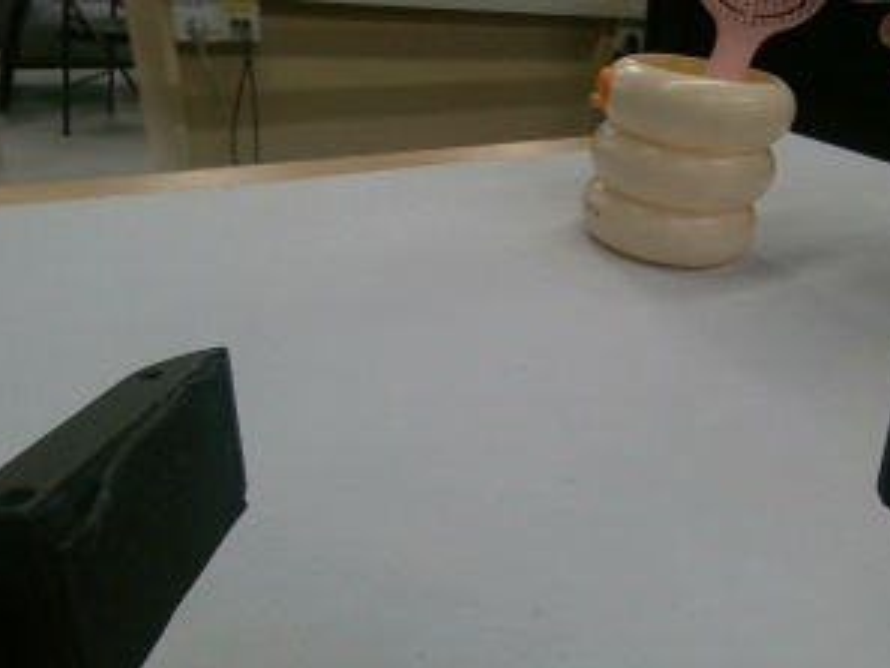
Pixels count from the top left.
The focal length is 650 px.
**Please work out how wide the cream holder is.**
96 mm

